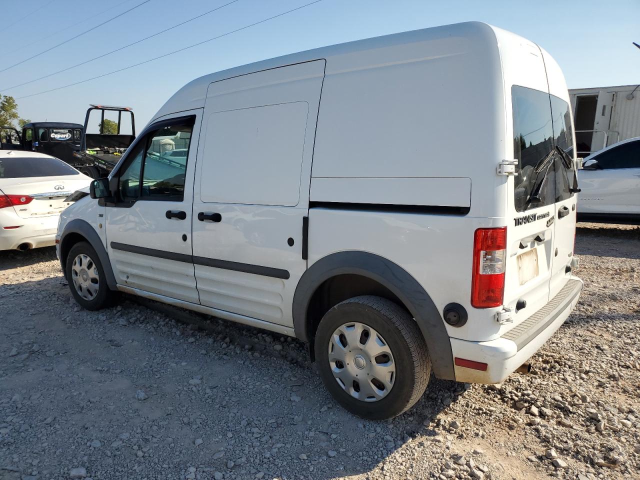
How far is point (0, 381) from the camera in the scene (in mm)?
3598

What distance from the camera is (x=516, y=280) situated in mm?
2711

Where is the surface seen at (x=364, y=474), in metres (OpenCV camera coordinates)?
(0.23, 1.24, 2.61)

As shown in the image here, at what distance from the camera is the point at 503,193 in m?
2.46

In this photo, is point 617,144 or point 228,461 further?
point 617,144

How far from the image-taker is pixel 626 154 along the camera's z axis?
824cm

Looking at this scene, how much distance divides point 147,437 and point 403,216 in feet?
6.50

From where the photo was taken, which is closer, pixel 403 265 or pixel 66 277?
pixel 403 265

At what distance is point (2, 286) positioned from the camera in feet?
19.6

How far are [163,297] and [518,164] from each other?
312cm

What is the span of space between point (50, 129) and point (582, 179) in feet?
48.2

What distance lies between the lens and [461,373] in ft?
8.83

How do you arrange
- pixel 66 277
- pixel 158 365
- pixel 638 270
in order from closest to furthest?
pixel 158 365 < pixel 66 277 < pixel 638 270

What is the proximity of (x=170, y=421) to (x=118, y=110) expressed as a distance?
12800 millimetres

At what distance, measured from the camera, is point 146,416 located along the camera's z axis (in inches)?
123

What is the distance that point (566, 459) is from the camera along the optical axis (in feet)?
8.75

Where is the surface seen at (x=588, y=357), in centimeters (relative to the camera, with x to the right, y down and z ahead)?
(207, 91, 380)

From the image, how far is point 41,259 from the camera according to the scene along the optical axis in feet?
24.4

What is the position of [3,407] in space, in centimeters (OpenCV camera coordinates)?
(-208, 110, 323)

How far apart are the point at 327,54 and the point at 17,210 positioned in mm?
5498

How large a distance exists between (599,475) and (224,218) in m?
2.77

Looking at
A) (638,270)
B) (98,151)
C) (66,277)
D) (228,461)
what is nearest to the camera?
(228,461)

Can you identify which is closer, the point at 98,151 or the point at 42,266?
the point at 42,266
